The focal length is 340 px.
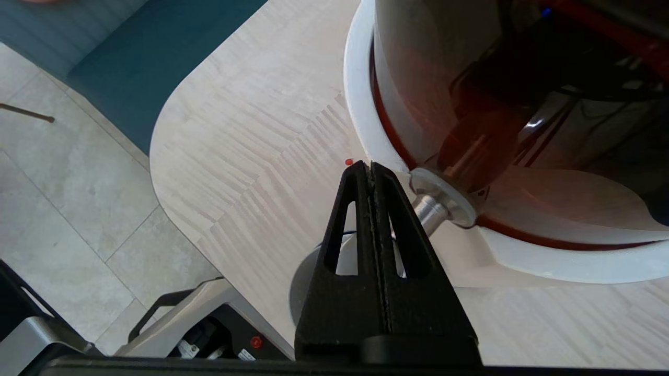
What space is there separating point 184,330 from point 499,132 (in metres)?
0.979

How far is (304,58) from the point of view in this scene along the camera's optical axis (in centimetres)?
45.7

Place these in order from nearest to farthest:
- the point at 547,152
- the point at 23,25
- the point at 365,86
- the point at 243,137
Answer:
the point at 547,152 < the point at 365,86 < the point at 243,137 < the point at 23,25

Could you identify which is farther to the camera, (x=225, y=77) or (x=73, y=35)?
(x=73, y=35)

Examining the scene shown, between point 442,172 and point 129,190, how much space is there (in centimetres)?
147.0

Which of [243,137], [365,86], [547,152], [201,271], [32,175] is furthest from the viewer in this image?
[32,175]

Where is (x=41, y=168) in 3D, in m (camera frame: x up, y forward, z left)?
(0.086, 1.420, 1.254)

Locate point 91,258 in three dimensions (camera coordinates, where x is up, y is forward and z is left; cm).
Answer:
(-26.8, 126.5, 92.5)

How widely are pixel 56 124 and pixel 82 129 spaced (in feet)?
0.485

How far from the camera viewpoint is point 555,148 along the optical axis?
0.086 m

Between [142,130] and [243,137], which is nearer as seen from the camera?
[243,137]

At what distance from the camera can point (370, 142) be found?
15.1 cm

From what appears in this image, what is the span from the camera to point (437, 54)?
3.61 inches

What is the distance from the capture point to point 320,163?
1.344 ft

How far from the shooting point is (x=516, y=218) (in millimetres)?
120

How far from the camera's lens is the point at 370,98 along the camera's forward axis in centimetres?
15.8

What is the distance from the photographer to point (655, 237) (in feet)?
0.383

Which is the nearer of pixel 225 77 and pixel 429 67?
pixel 429 67

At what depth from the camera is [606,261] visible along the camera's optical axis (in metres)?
0.128

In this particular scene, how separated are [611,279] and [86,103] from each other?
6.140ft

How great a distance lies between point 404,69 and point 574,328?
13.88 inches

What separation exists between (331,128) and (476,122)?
1.095 feet

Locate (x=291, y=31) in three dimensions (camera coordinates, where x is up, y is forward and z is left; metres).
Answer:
(0.223, 0.472, 0.060)
